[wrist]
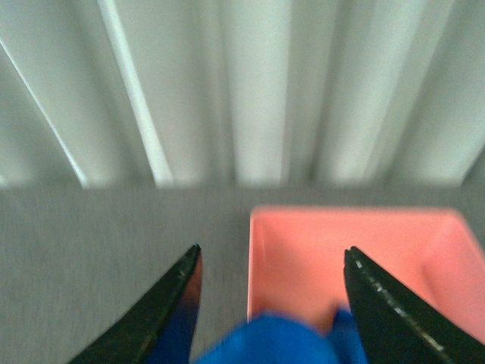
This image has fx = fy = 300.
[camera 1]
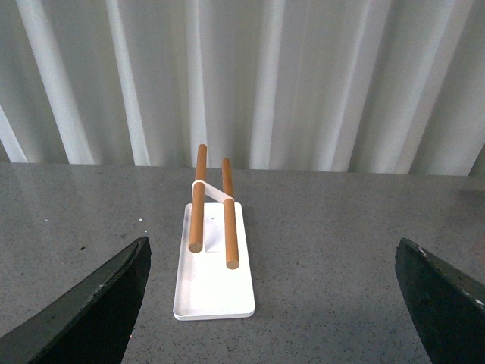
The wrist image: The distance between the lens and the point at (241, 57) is 37.6 cm.
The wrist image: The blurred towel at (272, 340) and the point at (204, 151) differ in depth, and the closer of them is the blurred towel at (272, 340).
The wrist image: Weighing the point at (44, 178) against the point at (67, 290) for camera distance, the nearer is the point at (67, 290).
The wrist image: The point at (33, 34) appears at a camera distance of 36.4 cm.
